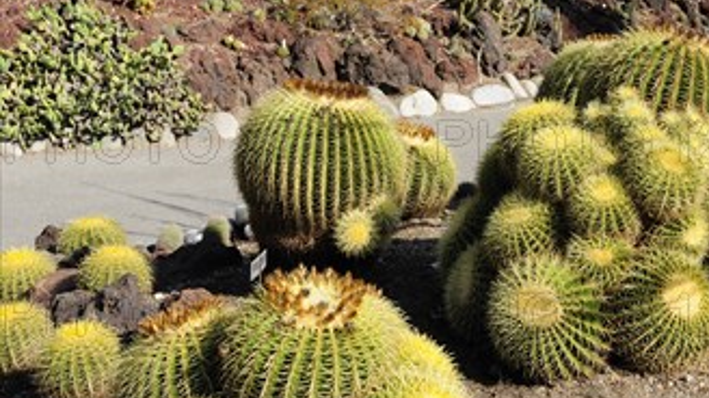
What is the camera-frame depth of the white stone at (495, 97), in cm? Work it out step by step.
Edge pixels: (471, 97), (512, 92)
Actual size across the view ≈ 30.2 cm
Apparent size = √((512 - 471)² + (97 - 92)²) = 41 px
Focal length ≈ 1290 px
Distance from the camera = focal length × actual size / apparent size = 1290 × 30.2 / 41 = 950.2 cm
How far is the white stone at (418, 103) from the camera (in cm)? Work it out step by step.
Edge pixels: (399, 104), (438, 104)
Actual size across the view ≈ 27.4 cm
Apparent size = 438 - 399 = 39 px
Distance from the camera = focal length × actual size / apparent size = 1290 × 27.4 / 39 = 906.3 cm
